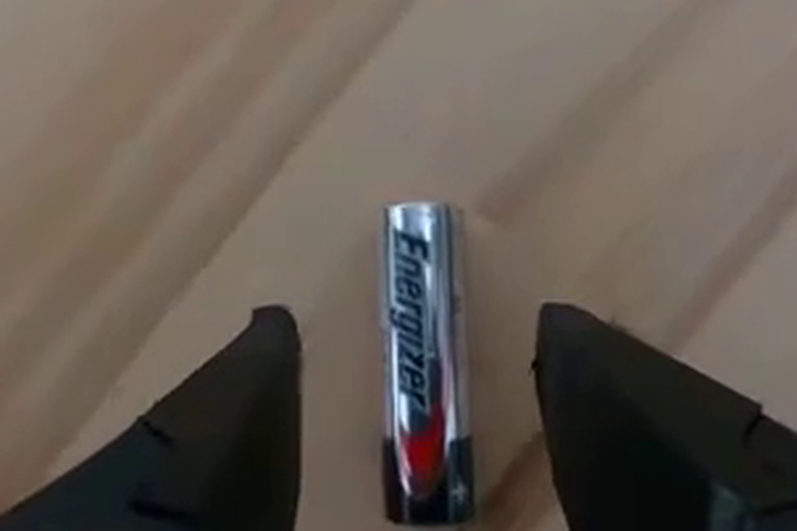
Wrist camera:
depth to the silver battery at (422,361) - 13.4 cm
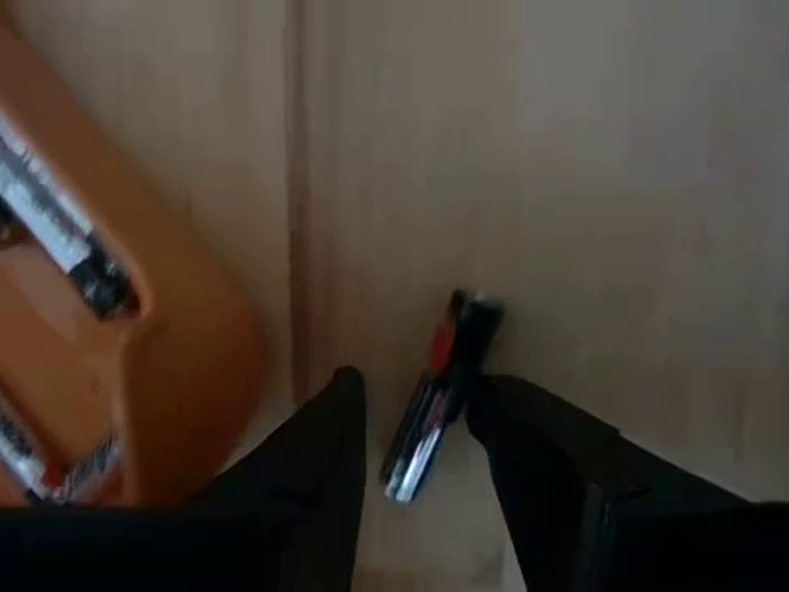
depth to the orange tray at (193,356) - 9.8 cm
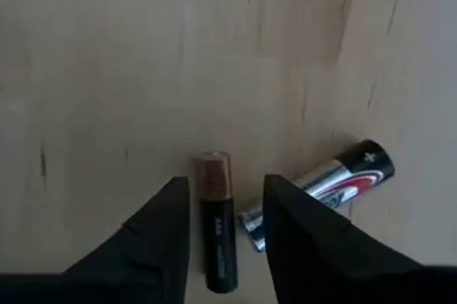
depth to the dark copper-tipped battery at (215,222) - 12.0 cm
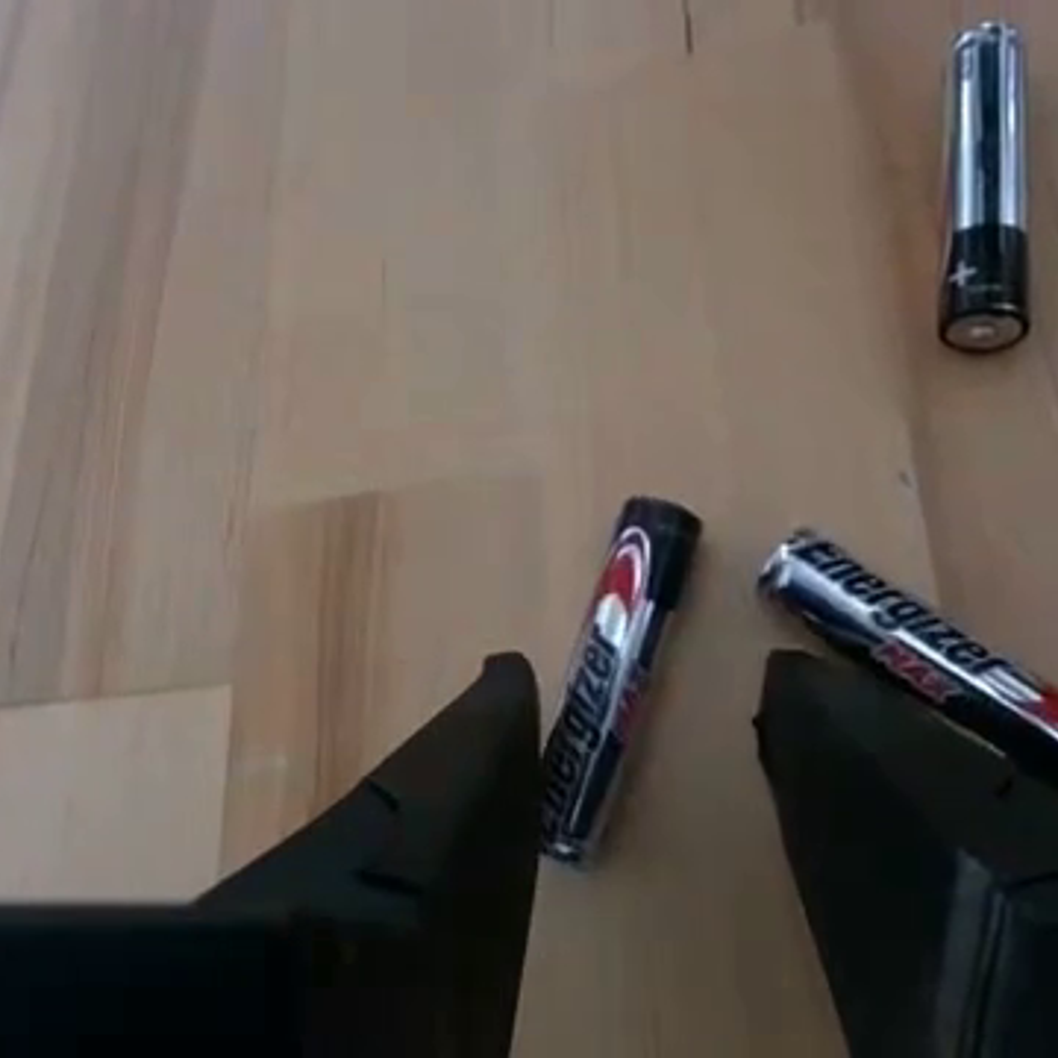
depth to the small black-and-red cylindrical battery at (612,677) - 10.8 cm
